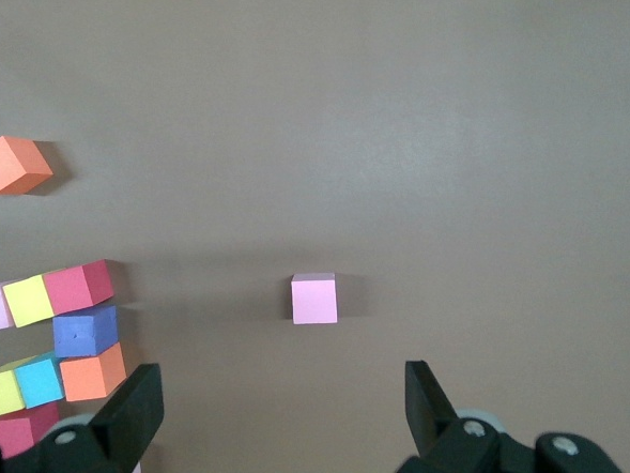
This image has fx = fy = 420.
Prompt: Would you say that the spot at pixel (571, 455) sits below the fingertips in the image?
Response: yes

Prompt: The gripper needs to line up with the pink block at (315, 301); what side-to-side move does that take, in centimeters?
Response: right by 1.9

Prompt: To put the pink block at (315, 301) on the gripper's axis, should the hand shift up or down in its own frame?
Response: down

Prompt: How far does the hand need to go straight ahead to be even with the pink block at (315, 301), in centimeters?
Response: 39.1

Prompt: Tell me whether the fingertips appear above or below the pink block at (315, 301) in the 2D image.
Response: below

